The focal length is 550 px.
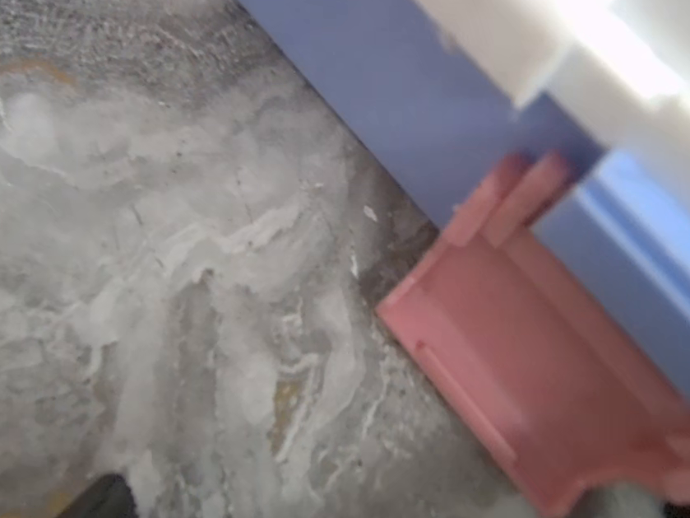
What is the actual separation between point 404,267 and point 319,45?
0.048m

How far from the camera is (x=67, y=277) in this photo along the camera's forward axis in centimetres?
12.0

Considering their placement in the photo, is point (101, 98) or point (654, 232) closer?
point (654, 232)

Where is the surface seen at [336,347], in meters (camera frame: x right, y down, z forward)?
(-0.001, 0.016, 0.119)

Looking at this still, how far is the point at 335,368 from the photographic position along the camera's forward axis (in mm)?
118

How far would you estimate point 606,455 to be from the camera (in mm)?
89

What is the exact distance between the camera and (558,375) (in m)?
0.088

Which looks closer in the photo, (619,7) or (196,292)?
(619,7)

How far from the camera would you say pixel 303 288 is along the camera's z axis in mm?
122

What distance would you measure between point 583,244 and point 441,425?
6.8cm

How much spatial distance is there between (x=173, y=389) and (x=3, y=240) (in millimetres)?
46

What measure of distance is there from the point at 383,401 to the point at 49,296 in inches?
2.74

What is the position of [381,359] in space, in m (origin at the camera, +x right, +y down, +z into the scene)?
(0.008, 0.019, 0.119)

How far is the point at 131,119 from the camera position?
129mm

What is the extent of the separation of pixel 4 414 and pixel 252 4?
0.092m

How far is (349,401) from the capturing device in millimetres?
117

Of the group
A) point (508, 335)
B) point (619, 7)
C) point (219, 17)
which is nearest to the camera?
point (619, 7)

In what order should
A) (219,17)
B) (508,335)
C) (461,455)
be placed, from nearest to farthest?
(508,335) → (461,455) → (219,17)

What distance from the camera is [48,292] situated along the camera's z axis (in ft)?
0.392

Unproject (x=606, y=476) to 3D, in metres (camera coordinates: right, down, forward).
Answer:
(0.043, 0.033, 0.091)

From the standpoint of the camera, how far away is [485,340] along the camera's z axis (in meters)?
0.099

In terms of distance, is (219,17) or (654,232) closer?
(654,232)

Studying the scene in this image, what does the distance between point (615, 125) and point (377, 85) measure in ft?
0.181
